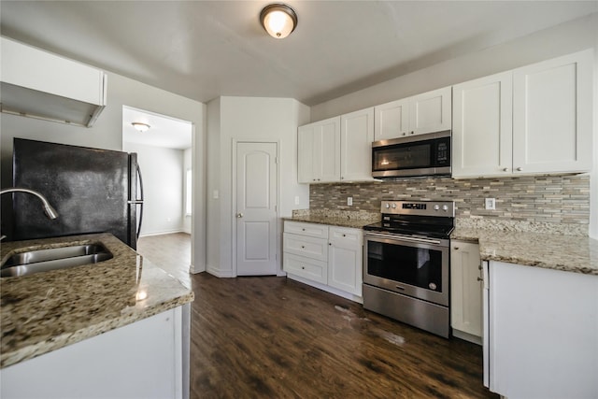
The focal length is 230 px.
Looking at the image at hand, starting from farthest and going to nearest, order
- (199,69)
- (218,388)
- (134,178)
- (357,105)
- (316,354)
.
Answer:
(357,105)
(199,69)
(134,178)
(316,354)
(218,388)

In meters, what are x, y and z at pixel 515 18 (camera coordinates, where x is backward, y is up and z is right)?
(-1.80, 1.42, 1.70)

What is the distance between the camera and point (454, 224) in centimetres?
227

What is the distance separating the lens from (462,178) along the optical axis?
87.7 inches

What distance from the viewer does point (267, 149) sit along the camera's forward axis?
11.0ft

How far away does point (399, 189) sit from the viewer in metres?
2.66

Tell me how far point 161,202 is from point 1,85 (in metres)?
6.03

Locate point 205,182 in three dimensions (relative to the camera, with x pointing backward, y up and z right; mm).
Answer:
(-3590, 264, -1472)

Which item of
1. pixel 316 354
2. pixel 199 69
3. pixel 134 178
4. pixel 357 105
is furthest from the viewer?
pixel 357 105

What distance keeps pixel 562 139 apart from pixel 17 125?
444 centimetres

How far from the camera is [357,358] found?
1.68 metres

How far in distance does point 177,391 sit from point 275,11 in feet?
7.25

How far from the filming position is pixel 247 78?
2.76 metres

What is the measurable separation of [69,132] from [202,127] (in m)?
1.55

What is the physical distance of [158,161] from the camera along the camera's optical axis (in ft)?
21.9

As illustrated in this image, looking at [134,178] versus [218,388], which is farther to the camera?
[134,178]

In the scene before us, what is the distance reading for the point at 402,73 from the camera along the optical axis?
262 cm

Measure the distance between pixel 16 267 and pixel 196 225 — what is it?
7.73 feet

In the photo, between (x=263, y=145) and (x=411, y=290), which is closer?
(x=411, y=290)

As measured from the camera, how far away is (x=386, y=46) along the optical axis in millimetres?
2145

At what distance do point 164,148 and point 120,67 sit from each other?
480 cm

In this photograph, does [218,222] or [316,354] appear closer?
[316,354]

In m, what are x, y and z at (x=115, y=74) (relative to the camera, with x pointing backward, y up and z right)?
(-2.62, 1.43, -2.10)
